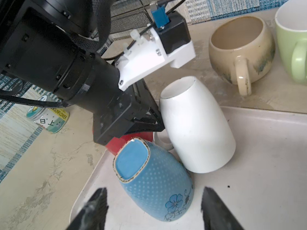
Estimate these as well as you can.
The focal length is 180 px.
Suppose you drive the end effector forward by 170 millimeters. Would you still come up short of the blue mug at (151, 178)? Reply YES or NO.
NO
